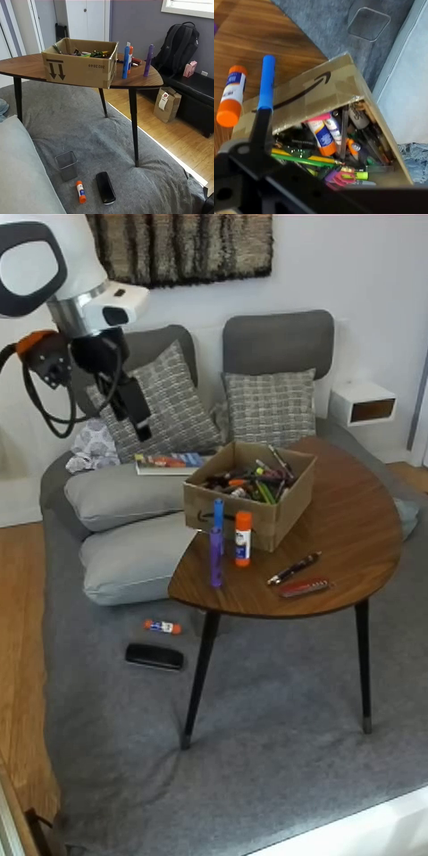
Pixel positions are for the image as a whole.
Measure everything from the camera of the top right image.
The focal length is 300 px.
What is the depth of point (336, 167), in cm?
47.4
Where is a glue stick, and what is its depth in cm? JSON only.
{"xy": [232, 94], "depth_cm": 37.1}
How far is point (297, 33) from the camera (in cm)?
39.8
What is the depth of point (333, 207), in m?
0.078
